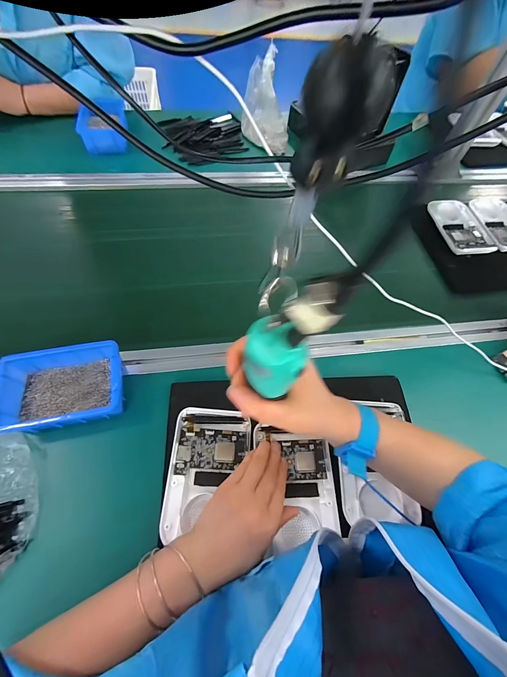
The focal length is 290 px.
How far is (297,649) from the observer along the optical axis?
0.170 metres

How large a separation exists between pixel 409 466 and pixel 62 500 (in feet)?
1.569

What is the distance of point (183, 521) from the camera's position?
0.335m

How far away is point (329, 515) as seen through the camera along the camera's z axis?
34.0cm

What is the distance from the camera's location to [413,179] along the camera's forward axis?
0.707 m

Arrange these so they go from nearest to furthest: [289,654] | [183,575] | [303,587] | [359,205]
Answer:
[289,654] < [303,587] < [183,575] < [359,205]

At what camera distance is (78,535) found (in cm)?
44.5

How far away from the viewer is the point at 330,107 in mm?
664

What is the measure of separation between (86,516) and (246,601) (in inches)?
13.56

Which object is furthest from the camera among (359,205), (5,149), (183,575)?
(5,149)

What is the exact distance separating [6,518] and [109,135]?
2.645ft

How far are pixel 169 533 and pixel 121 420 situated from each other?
0.564 ft

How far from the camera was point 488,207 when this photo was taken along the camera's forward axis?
25.34 inches

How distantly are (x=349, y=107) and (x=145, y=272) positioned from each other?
60.0 cm

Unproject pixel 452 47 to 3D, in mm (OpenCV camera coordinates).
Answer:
(521, -761, 759)

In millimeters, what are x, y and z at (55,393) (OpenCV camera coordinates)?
(-266, 74, 389)

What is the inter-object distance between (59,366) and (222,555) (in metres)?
0.328

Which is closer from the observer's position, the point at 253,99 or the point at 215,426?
the point at 215,426

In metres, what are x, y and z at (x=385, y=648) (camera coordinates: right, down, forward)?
(0.092, 0.214, 0.201)

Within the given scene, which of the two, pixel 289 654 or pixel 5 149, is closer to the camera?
pixel 289 654

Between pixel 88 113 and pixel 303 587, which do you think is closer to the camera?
pixel 303 587

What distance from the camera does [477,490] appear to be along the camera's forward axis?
26.9cm

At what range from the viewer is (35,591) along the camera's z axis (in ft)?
1.236
